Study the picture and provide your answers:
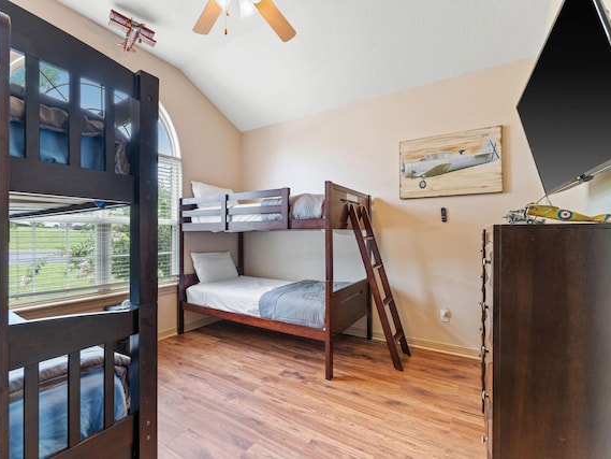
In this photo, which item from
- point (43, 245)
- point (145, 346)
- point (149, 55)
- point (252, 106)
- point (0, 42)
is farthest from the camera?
point (252, 106)

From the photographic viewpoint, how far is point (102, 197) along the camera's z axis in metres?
0.91

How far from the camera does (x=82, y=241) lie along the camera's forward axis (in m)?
2.61

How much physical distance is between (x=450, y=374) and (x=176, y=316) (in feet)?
9.25

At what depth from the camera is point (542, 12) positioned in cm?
214

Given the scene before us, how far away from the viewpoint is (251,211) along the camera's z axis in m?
2.83

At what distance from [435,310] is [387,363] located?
74cm

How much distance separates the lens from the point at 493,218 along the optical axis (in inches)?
101

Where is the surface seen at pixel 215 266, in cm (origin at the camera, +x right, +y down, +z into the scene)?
(-110, 44, 348)

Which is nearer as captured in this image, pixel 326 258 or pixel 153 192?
pixel 153 192

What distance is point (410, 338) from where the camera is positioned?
9.57 ft

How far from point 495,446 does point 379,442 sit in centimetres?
78

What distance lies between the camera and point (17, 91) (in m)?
0.78

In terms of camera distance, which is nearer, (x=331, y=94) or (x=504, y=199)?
(x=504, y=199)

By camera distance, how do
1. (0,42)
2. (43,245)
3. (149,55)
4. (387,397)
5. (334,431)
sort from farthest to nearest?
1. (149,55)
2. (43,245)
3. (387,397)
4. (334,431)
5. (0,42)

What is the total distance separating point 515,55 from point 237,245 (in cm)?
358

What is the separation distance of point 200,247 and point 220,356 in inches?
54.2

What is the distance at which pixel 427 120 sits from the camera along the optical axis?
2.85m

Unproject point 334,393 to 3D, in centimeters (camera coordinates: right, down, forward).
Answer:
(20, 117, 205)

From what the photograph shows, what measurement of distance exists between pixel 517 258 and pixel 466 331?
206 cm

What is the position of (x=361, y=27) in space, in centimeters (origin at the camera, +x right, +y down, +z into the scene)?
(48, -174, 248)

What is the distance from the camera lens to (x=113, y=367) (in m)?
0.95

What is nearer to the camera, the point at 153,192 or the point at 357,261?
the point at 153,192
